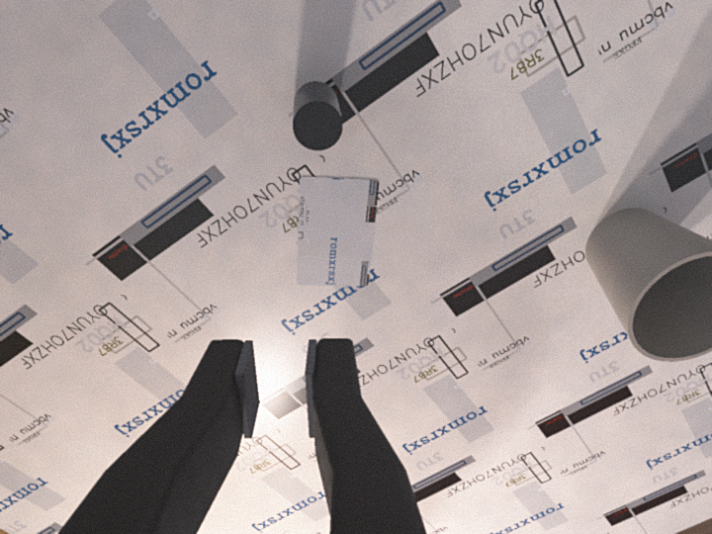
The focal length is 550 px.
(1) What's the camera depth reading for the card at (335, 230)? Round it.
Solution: 39 centimetres.
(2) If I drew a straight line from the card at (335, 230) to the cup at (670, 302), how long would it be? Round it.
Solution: 25 centimetres.
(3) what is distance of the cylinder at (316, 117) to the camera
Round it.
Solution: 30 centimetres.
